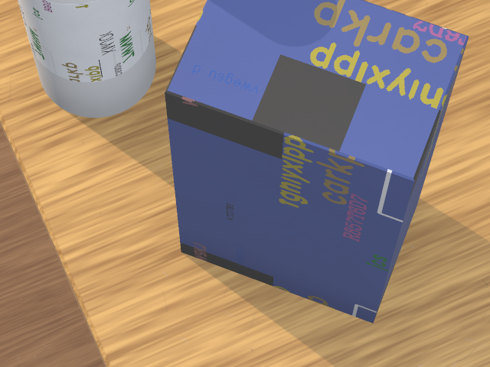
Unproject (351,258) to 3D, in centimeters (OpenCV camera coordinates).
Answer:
(4.5, 3.2, 63.0)

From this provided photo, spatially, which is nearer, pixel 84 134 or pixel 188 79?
pixel 188 79

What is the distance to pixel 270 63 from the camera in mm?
552

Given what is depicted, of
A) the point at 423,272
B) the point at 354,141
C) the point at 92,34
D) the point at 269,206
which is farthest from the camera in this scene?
the point at 423,272

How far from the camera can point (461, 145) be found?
28.86 inches

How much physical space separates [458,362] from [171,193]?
16.1cm

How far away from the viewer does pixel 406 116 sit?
21.40 inches

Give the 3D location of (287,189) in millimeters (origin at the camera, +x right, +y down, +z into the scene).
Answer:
(17, 3, 588)

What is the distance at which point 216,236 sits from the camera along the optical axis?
67.0cm

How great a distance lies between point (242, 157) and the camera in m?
0.576

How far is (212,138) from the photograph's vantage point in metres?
0.570

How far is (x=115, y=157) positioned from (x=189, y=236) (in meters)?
0.070

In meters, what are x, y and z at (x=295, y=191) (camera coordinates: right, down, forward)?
(0.020, 0.003, 0.586)

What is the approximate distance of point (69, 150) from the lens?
0.731m

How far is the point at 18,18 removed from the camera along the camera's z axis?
75.9 cm

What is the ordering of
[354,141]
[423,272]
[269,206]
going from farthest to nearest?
[423,272]
[269,206]
[354,141]

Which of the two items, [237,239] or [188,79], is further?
[237,239]

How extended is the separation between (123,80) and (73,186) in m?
0.059

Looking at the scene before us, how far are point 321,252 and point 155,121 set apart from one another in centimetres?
14.1

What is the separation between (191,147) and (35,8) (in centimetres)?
11.1

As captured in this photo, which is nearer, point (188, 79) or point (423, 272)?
point (188, 79)

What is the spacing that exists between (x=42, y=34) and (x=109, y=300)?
0.131 m

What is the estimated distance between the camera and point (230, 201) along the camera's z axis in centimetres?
62.4
